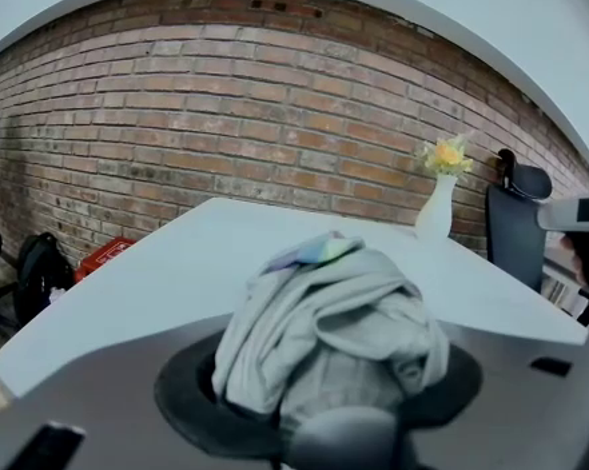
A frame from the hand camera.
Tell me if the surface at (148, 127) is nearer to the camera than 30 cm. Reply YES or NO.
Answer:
NO
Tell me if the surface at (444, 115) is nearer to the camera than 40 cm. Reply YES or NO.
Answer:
NO
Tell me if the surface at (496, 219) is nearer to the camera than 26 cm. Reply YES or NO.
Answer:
NO
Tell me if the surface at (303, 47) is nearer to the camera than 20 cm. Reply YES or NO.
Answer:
NO
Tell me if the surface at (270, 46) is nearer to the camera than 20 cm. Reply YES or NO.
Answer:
NO
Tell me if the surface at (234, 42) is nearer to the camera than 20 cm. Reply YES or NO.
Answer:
NO
